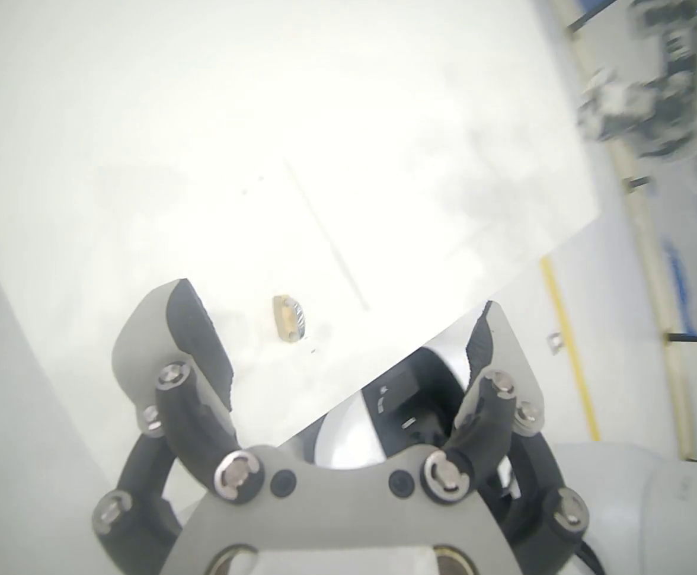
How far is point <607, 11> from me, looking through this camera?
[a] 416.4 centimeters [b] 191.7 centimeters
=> [b]
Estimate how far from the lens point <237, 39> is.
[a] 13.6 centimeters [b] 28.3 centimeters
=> [b]
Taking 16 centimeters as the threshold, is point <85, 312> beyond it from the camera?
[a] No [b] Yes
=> [b]
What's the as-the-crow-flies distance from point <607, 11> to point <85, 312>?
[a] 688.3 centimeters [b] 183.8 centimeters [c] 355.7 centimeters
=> [c]
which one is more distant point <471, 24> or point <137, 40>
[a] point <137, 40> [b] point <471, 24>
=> [b]
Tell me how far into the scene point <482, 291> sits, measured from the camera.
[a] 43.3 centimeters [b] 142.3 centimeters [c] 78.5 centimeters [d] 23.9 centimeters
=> [a]
